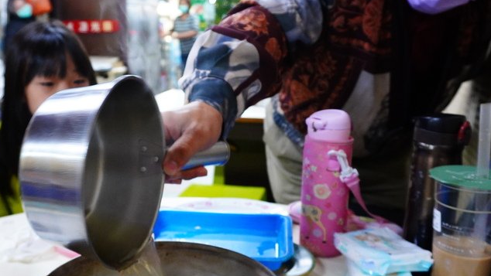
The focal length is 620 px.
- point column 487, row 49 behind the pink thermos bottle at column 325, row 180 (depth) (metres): 0.262
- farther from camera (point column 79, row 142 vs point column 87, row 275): point column 87, row 275
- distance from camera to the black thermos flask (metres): 0.775
